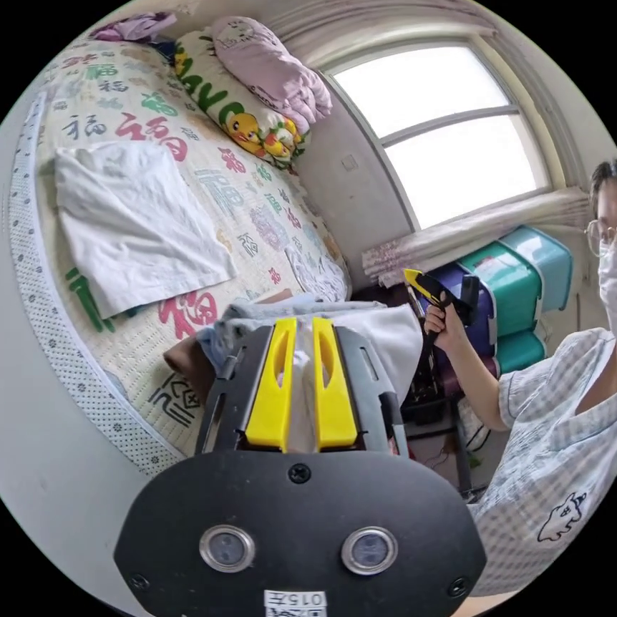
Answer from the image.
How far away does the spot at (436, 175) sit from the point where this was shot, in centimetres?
Somewhere near 122.4 centimetres.
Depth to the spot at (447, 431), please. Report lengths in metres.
I'd estimate 1.041 metres.
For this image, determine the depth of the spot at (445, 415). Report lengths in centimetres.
112.4 centimetres or so.
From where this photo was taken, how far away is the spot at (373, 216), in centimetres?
I'd say 134.8 centimetres.
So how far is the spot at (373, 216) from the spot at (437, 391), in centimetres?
The distance is about 126.1 centimetres.
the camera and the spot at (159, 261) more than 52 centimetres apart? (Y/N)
N
